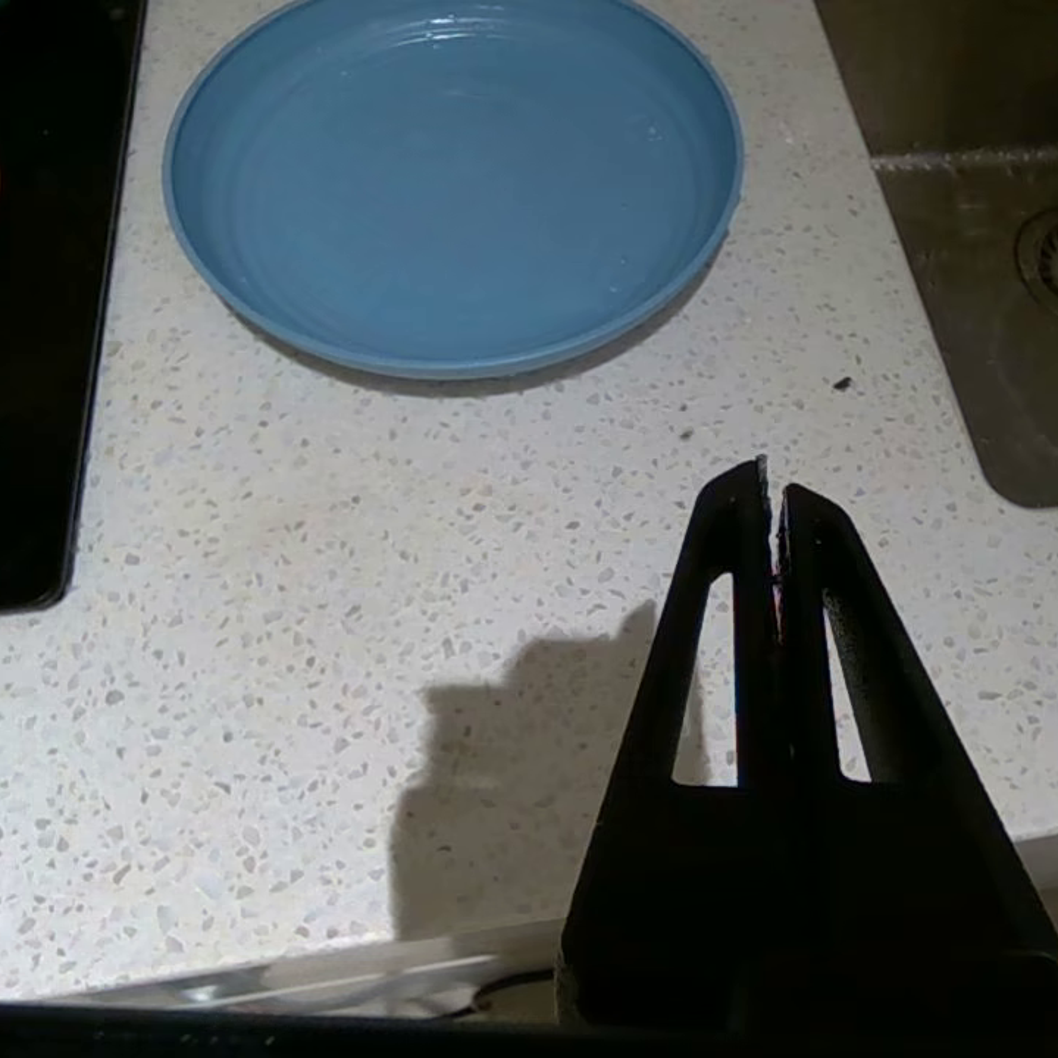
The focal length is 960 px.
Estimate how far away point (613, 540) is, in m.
0.303
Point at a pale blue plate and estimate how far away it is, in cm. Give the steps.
Location: (456, 163)
Edge pixels: (165, 189), (739, 189)
Apparent span = 739 − 165 = 574 px
Physical span ≈ 19.8 cm
Distance from the camera = focal length × physical span / apparent span = 960 × 19.8 / 574 = 33.1 cm
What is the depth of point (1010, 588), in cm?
30.4
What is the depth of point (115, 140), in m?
0.360
